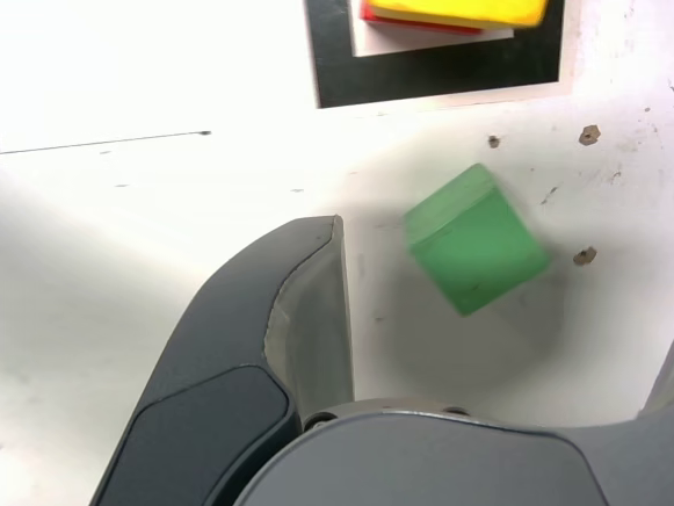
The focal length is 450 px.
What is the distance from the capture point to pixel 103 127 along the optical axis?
0.208 metres

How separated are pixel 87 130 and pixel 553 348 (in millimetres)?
253

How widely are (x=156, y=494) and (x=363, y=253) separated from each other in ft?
0.558

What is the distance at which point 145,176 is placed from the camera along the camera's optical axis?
0.216 m

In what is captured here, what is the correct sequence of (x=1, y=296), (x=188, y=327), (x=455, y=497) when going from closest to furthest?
1. (x=455, y=497)
2. (x=188, y=327)
3. (x=1, y=296)

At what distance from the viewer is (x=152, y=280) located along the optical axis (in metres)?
0.241

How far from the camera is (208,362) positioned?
76mm

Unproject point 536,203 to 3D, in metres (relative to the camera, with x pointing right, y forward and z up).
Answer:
(0.089, 0.202, 0.022)

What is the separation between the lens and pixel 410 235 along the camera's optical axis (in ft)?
0.625

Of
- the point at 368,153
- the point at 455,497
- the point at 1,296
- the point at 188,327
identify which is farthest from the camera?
the point at 1,296

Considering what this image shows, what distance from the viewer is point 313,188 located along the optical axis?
21.0 centimetres

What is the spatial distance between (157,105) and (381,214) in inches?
4.39

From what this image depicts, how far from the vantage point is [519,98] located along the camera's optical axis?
0.185 m

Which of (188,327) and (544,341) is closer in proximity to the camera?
(188,327)

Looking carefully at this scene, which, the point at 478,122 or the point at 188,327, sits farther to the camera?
the point at 478,122

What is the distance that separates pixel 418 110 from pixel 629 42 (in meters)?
0.082

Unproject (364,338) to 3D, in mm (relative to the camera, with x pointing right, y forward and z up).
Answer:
(15, 242, -46)

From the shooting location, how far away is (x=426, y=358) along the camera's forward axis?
0.244 meters

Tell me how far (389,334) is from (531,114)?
125 mm

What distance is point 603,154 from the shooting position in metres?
0.190

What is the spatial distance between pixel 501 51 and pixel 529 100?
0.89 inches

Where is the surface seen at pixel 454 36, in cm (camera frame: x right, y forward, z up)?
(4.6, 17.8, 8.5)
